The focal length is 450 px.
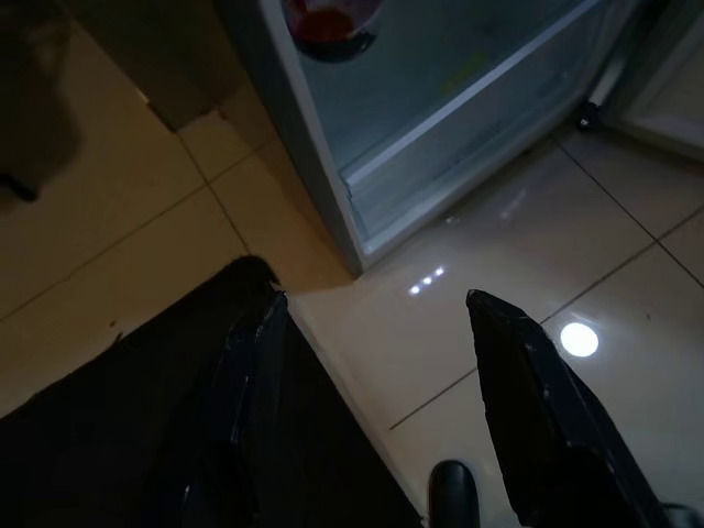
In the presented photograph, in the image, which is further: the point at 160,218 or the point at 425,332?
the point at 160,218

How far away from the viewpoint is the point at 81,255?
35.27 inches

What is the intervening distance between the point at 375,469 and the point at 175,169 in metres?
0.689

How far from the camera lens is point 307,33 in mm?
513

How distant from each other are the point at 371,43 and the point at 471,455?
1.964 feet

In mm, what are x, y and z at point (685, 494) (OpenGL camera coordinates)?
(464, -326, -629)

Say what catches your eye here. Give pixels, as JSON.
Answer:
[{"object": "black mat", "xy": [132, 440]}]

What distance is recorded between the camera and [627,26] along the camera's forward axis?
618mm

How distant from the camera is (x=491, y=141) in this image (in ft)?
2.348

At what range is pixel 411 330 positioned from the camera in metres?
0.748

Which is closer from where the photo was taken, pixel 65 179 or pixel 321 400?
pixel 321 400

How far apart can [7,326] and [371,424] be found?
0.753m

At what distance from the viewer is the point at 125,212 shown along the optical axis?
2.970 feet

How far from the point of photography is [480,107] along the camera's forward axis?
570mm

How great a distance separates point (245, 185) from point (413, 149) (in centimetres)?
44.3

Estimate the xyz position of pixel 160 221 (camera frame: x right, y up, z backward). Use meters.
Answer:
(-0.393, 0.084, -0.889)

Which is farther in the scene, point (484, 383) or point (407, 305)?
point (407, 305)

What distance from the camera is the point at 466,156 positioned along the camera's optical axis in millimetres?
703
